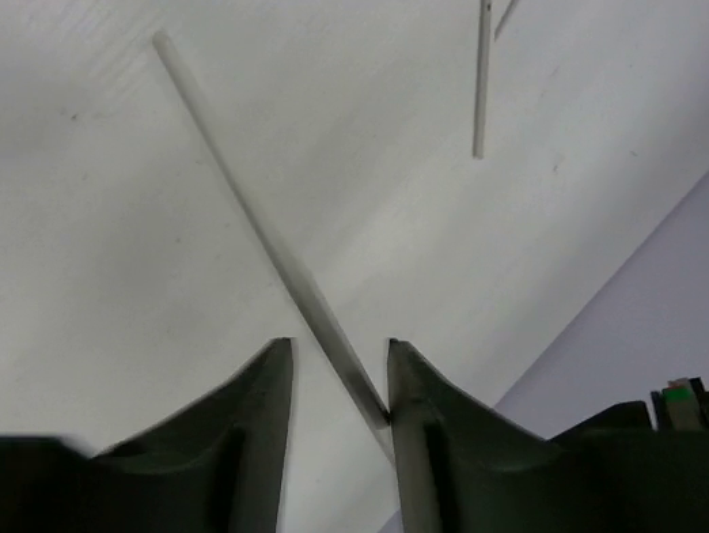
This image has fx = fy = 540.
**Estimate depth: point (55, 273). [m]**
0.220 m.

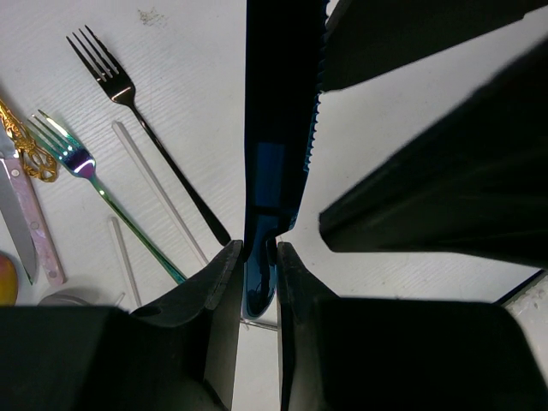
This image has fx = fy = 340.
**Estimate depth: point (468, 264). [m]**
0.372 m.

